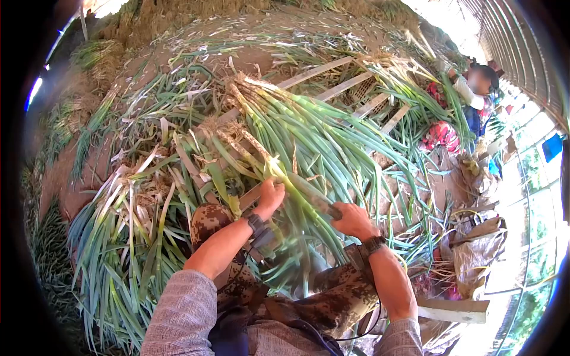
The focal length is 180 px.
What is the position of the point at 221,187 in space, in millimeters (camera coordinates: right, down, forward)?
(-261, 23, 586)

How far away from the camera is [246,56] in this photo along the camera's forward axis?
1.282 m

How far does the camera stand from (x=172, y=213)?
752 millimetres

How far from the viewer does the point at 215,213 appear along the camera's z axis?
16.13 inches

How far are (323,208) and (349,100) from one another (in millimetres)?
1143

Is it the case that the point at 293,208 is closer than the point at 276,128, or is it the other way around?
the point at 293,208

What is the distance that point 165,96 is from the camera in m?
0.965

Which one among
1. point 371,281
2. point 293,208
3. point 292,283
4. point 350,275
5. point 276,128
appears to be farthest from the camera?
point 292,283

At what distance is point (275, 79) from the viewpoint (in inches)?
47.85

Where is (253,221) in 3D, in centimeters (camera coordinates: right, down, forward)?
(-10.7, 9.7, 42.8)

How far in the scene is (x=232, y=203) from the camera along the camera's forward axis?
0.573 m

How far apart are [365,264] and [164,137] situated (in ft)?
3.761

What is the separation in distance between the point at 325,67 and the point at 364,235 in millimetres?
944

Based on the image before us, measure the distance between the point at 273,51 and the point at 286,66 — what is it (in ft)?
0.995

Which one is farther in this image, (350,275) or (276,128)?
(276,128)

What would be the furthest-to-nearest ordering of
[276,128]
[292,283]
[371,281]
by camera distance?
[292,283] → [276,128] → [371,281]

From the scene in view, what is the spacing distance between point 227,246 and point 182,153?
44.4 centimetres

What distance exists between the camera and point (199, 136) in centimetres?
64.2

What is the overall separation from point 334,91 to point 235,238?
0.836m

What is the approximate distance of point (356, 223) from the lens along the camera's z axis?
42.6cm

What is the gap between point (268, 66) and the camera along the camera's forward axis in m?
1.287

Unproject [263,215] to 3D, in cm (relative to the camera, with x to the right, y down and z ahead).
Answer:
(-8.6, 8.7, 45.3)

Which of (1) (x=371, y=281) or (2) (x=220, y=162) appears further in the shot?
(2) (x=220, y=162)
